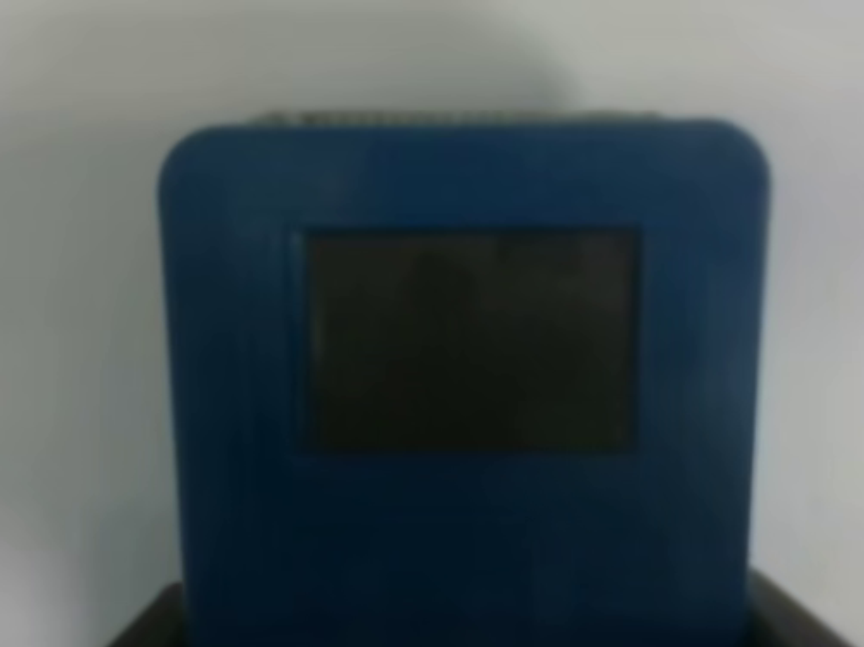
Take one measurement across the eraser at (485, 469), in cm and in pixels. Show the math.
True span ≈ 5.2 cm
Endpoints: (179, 469), (751, 469)
Span in pixels = 751 − 179 = 572 px
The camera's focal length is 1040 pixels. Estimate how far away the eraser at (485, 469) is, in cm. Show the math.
Distance = focal length × true span / span in pixels = 1040 × 5.2 / 572 = 9.5 cm
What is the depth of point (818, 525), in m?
0.135
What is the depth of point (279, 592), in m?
0.097
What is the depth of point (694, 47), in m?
0.126
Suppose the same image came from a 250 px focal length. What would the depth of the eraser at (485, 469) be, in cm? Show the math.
Distance = focal length × true span / span in pixels = 250 × 5.2 / 572 = 2.3 cm
